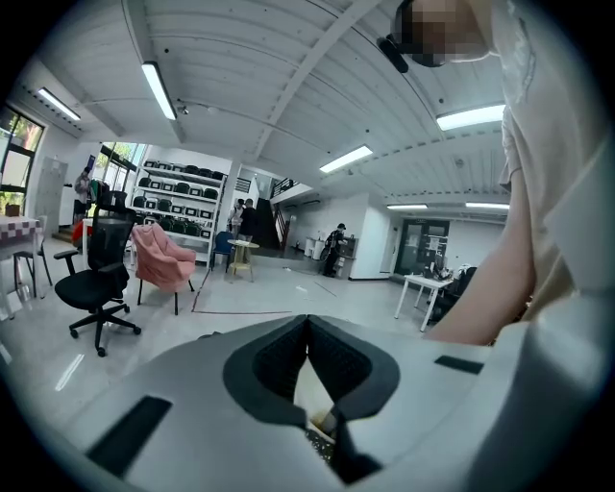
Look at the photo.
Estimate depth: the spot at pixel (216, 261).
3.23m.
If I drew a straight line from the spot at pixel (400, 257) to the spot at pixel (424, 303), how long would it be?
2.62m.
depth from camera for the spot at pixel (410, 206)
3.36m.
